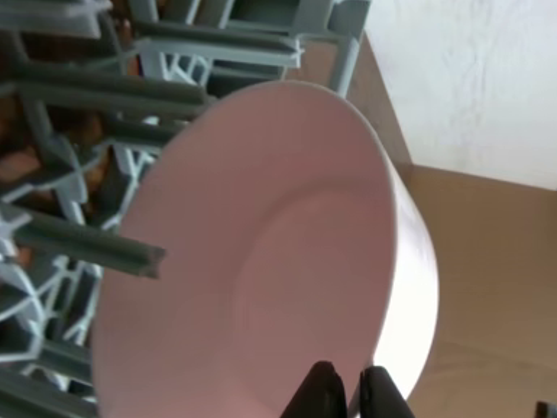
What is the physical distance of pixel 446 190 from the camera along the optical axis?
1127 mm

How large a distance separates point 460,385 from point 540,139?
0.591 metres

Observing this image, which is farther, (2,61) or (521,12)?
(521,12)

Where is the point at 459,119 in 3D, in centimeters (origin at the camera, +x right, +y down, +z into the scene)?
(32.0, -15.9, 79.9)

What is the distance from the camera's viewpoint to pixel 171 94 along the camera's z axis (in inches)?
7.02

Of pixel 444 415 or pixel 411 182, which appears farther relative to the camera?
pixel 411 182

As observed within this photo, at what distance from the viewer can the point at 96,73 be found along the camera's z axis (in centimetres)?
18.6

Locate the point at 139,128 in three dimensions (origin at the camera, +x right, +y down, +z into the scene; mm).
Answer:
(-64, -38, 235)

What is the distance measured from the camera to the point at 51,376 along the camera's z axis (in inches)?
9.41

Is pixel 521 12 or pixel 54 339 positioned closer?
pixel 54 339

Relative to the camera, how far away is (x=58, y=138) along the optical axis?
211 mm

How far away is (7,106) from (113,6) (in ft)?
0.237

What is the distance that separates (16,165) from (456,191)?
106.4 cm

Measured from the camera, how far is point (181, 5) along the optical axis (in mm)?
261

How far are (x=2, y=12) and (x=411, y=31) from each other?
0.534m

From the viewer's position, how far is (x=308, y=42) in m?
0.283

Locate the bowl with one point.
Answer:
(262, 276)

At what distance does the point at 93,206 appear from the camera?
248 mm
